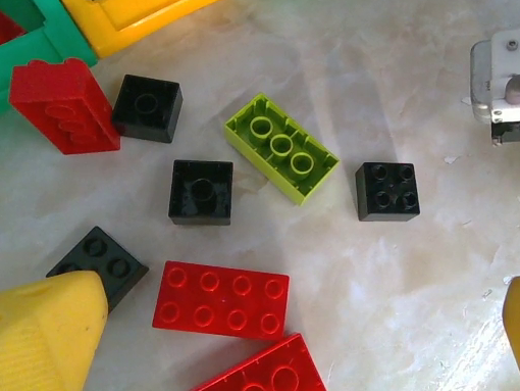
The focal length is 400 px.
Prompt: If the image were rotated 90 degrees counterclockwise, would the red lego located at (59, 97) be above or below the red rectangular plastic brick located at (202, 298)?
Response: below

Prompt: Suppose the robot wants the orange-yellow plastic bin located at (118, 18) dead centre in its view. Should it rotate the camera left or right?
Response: left

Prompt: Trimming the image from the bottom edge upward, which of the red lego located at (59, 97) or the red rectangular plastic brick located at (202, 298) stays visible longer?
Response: the red lego

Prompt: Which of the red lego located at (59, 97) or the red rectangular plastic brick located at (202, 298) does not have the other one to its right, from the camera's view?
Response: the red rectangular plastic brick

